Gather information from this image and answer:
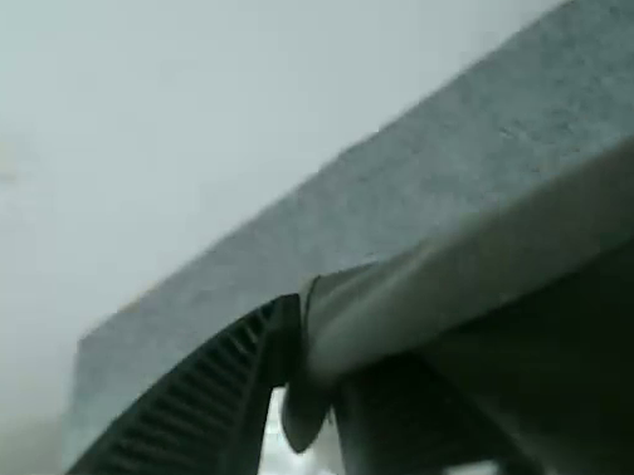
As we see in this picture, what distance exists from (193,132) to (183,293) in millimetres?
176

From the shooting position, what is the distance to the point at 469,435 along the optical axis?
88 mm

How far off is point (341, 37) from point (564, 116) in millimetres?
170

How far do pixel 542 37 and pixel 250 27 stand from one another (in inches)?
8.70

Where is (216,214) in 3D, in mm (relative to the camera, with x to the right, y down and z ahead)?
(-96, -22, 547)

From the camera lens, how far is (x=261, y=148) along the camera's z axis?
1.626 feet

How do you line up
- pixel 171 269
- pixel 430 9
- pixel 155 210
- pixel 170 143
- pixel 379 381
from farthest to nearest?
pixel 171 269 > pixel 155 210 > pixel 170 143 > pixel 430 9 > pixel 379 381

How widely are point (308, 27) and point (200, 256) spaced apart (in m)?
0.265

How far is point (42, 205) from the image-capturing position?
0.511 meters

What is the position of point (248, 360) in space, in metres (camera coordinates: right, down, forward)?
(-0.013, 0.024, 0.111)

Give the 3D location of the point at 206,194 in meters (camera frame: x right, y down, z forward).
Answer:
(-0.102, -0.040, 0.527)

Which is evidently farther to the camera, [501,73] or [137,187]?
[137,187]

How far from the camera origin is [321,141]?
497 millimetres

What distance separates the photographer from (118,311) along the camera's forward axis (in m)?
0.632

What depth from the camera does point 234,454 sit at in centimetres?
8.9

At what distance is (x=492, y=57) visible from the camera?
44.9 centimetres

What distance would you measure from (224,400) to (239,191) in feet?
1.440

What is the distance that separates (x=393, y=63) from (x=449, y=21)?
0.053 metres

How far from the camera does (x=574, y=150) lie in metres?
0.363

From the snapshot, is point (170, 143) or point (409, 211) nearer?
point (409, 211)

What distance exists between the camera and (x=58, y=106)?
441mm

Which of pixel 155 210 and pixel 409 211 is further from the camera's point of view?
pixel 155 210

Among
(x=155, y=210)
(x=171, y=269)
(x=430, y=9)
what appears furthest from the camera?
(x=171, y=269)
